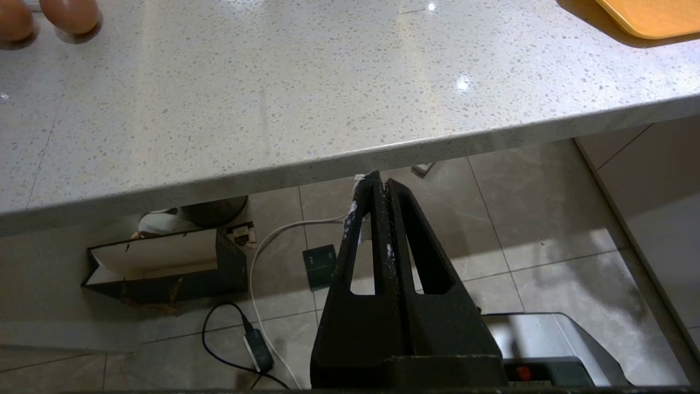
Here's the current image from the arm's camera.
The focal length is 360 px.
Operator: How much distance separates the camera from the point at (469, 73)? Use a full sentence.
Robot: By my estimate, the point at (469, 73) is 314 millimeters from the camera.
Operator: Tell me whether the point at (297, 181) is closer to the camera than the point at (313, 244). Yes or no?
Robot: yes
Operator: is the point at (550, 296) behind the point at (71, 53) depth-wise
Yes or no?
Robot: yes
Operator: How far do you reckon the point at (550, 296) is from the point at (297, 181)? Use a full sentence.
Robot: The estimated distance from the point at (297, 181) to the point at (550, 296) is 1010 millimeters.
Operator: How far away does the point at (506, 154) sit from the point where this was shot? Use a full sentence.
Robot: In this image, the depth of the point at (506, 154) is roughly 1232 millimeters.
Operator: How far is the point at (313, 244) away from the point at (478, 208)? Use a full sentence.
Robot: The segment joining the point at (313, 244) and the point at (478, 208) has a length of 541 millimeters.
